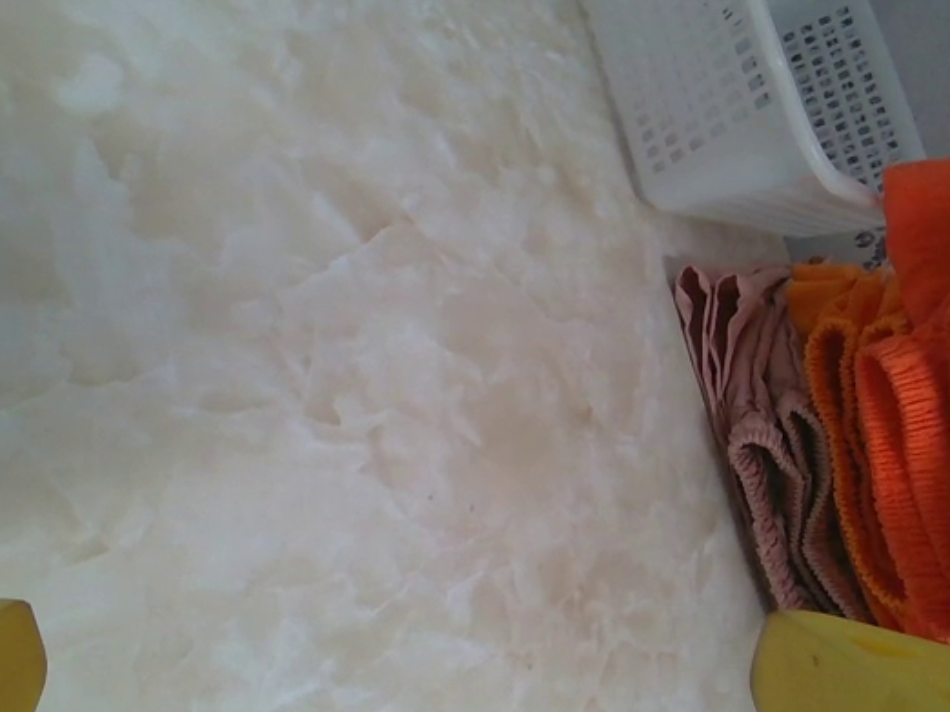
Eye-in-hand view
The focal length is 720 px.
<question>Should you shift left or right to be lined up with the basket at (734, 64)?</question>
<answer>right</answer>
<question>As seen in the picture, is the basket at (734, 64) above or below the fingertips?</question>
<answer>above</answer>
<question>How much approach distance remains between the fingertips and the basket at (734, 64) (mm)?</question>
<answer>around 333 millimeters</answer>
